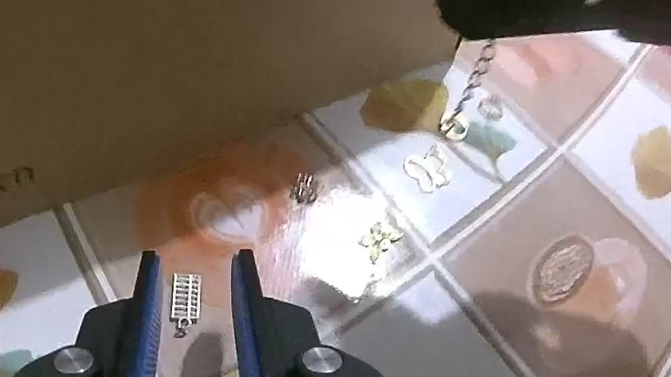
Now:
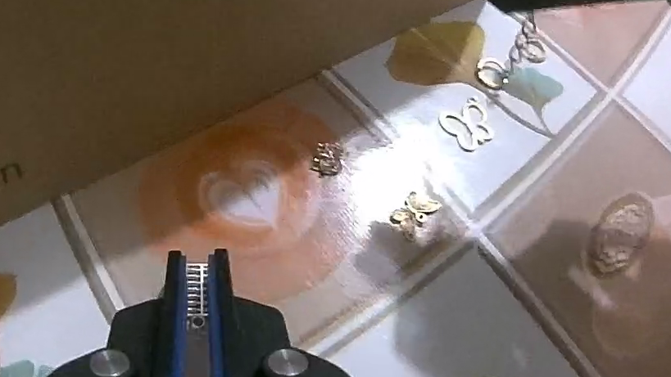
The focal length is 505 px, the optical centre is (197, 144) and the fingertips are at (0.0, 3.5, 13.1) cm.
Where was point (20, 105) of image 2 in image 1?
[44, 114]
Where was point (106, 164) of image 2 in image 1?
[108, 179]
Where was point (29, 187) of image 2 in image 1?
[37, 191]
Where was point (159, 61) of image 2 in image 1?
[167, 90]
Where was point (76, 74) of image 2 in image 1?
[96, 93]
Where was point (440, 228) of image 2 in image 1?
[402, 254]
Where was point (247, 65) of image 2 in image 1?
[240, 101]
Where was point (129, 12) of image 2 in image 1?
[149, 44]
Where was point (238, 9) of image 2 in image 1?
[240, 52]
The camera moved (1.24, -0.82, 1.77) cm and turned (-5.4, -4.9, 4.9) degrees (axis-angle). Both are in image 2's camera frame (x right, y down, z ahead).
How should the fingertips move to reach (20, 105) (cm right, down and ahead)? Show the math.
In image 1: (44, 114)
Lens distortion: small
Corrected for the turn = (44, 114) rotated by (5.4, 4.9, -4.9) degrees = (85, 78)
Parallax in x = 85 - 20 = 65 px
Pixels from centre = 85 - 197 = -112 px
Depth = (focal length * move right - pixels from centre * move ahead) / parallax = (505 * 1.24 - (-112) * 1.77) / 65 = (626.2 - (-198.24)) / 65 = 824.44 / 65 = 12.7 cm
Right of the camera ≈ -4.7 cm
Down from the camera ≈ -1.0 cm
Offset = (right, down, depth) - fingertips = (-4.7, -1.0, 12.7) - (0.0, 3.5, 13.1) = (-4.7, -4.5, -0.4) cm
Is that point where the fingertips would close? no
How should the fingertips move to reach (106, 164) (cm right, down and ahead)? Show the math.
In image 1: (108, 179)
Lens distortion: small
Corrected for the turn = (108, 179) rotated by (5.4, 4.9, -4.9) degrees = (153, 137)
Parallax in x = 153 - 106 = 47 px
Pixels from centre = 153 - 197 = -44 px
Depth = (focal length * move right - pixels from centre * move ahead) / parallax = (505 * 1.24 - (-44) * 1.77) / 47 = (626.2 - (-77.88)) / 47 = 704.08 / 47 = 15.0 cm
Right of the camera = (x - centre x) * depth / focal length = (106 - 197) * 15.0 / 505 = -2.7 cm
Down from the camera = (y - centre y) * depth / focal length = (164 - 144) * 15.0 / 505 = 0.6 cm
Offset = (right, down, depth) - fingertips = (-2.7, 0.6, 15.0) - (0.0, 3.5, 13.1) = (-2.7, -2.9, 1.9) cm
Is that point where the fingertips would close? no
